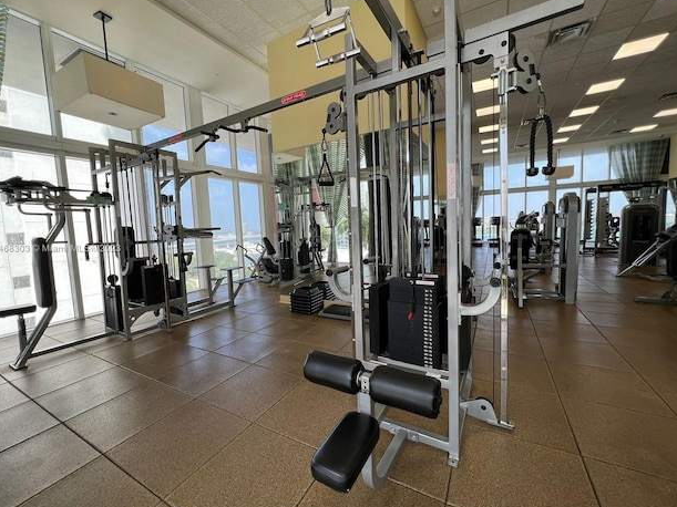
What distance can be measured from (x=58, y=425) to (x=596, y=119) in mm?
11546

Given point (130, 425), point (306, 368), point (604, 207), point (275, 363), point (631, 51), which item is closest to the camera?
point (306, 368)

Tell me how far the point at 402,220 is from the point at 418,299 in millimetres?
619

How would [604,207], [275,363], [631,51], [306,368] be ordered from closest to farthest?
1. [306,368]
2. [275,363]
3. [631,51]
4. [604,207]

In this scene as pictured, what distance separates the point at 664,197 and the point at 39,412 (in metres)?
11.7

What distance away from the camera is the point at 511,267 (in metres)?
5.02

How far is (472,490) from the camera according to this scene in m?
1.44

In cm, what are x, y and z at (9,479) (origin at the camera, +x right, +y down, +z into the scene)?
(-179, 123, 160)

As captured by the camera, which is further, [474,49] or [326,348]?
[326,348]

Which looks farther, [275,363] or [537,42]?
[537,42]

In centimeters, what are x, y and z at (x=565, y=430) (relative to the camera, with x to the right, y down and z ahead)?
(135, 105, 181)

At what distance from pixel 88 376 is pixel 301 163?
709cm

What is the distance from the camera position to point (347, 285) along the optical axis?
6026 millimetres

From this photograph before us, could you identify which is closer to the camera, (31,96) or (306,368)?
(306,368)

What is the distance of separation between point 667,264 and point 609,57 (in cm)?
345

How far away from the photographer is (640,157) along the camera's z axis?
409 inches

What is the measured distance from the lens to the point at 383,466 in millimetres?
1514

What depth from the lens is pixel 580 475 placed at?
1501mm

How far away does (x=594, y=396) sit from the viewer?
2.12m

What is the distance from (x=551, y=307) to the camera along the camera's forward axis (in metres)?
4.20

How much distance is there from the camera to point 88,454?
1755mm

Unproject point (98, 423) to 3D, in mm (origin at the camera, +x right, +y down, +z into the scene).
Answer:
(-1661, 1172, 2030)

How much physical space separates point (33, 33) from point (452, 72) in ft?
18.8
